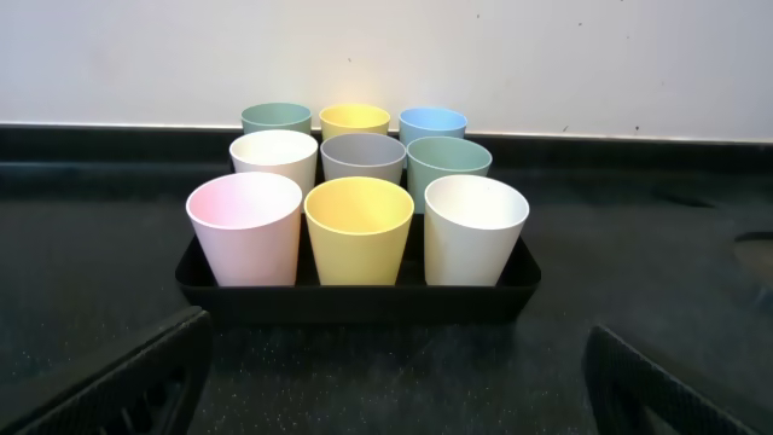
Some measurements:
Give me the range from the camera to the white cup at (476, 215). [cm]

Around 31.1cm

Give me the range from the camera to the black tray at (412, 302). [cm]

Around 27.7cm

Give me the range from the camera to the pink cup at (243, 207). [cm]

Around 29.6cm

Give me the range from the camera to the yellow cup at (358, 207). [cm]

Around 30.0cm

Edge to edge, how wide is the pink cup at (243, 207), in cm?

Around 6.4cm

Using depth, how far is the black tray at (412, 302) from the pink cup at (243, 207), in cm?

Around 14.5cm

